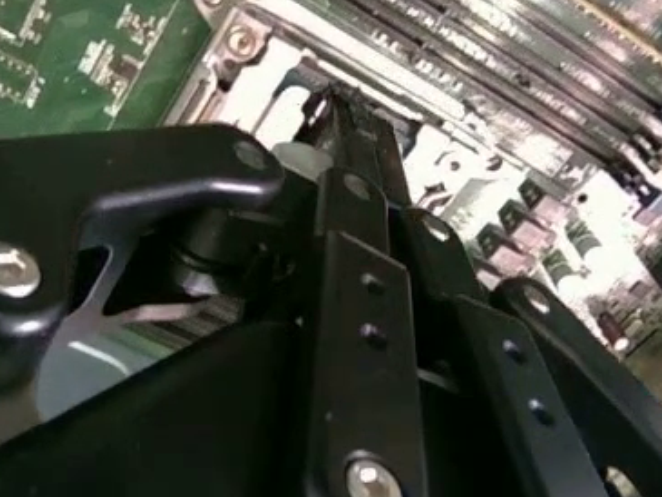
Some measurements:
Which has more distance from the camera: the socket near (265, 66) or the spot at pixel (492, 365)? the socket near (265, 66)
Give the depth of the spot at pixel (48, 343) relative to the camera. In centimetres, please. 7.5 cm
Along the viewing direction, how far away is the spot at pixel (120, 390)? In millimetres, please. 74 mm
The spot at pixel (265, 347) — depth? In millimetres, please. 87 mm
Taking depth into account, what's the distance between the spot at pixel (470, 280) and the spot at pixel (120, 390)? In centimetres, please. 6.4 cm
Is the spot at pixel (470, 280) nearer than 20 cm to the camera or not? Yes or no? yes
